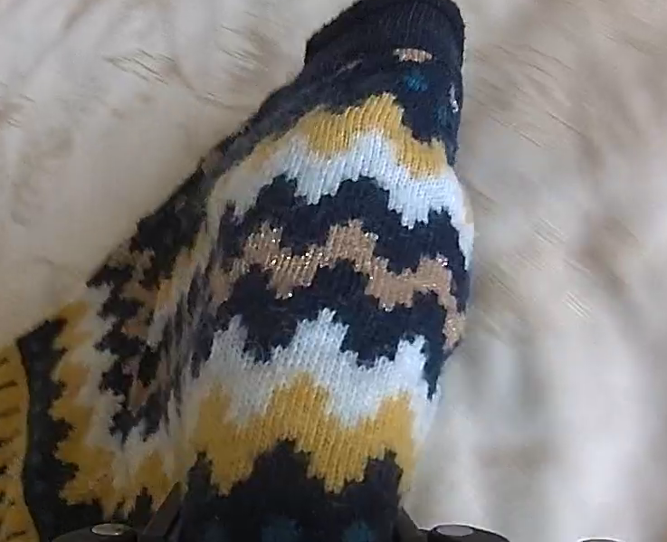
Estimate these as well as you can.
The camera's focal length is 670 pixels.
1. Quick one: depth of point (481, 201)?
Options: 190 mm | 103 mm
190 mm
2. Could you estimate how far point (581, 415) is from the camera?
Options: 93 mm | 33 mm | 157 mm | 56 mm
157 mm
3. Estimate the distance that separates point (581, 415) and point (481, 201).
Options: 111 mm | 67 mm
67 mm
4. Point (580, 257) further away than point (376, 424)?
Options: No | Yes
Yes
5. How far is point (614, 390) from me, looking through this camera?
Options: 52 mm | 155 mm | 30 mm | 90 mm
155 mm
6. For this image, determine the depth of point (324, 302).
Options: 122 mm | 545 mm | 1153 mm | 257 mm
122 mm
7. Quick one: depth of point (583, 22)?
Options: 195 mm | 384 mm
195 mm
